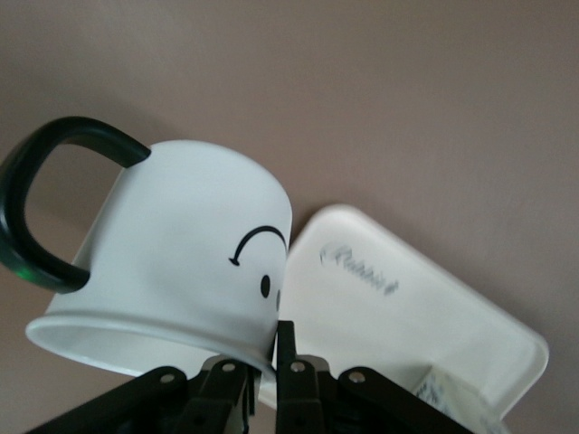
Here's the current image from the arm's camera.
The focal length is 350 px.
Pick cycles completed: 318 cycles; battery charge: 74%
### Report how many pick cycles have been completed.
318 pick cycles have been completed.

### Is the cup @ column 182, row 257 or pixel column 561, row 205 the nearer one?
The cup @ column 182, row 257

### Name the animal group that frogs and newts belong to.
Frogs and newts are amphibians.

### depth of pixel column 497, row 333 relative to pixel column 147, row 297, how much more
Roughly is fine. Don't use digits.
Twenty-six centimetres

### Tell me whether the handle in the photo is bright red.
No, the handle is black.

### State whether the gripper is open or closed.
Nearly closed

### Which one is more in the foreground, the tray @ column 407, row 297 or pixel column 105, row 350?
Pixel column 105, row 350

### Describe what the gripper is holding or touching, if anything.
The gripper is holding a white cup by its rim.

